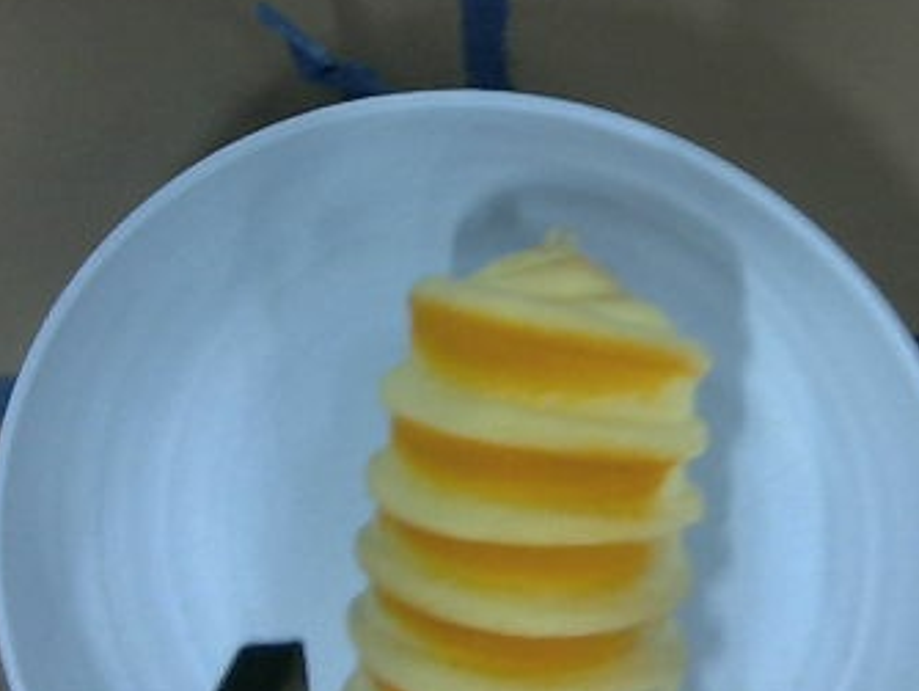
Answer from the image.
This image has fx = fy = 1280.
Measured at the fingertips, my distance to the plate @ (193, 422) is 15.2 centimeters.
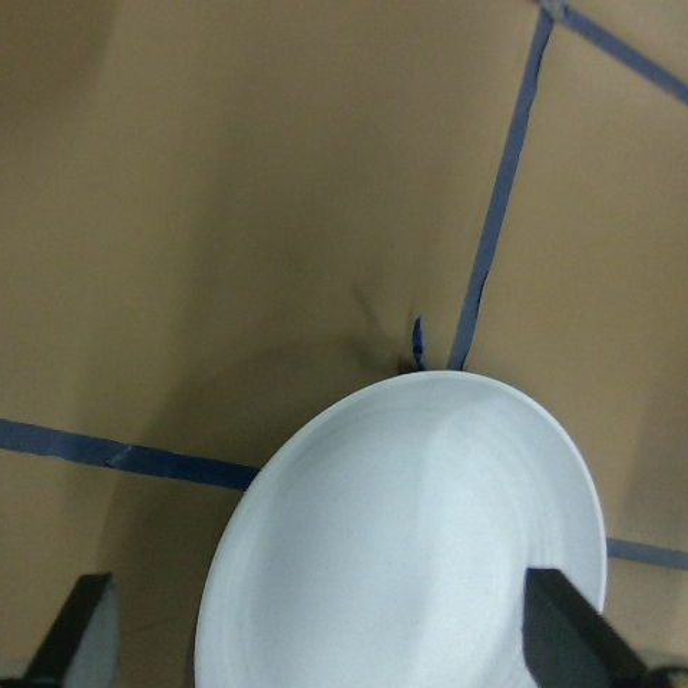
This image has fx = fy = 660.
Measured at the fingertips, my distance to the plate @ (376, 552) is 13.5 centimeters.
